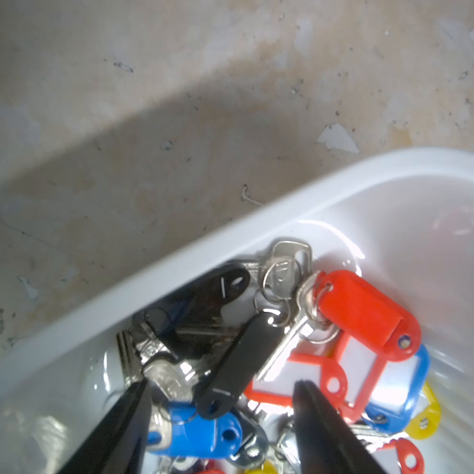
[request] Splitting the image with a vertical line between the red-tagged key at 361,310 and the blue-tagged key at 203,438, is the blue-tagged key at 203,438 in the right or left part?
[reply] left
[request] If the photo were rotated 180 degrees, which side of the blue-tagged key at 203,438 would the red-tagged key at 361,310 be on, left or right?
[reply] left
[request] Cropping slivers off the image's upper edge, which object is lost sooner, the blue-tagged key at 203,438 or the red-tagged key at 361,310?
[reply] the red-tagged key
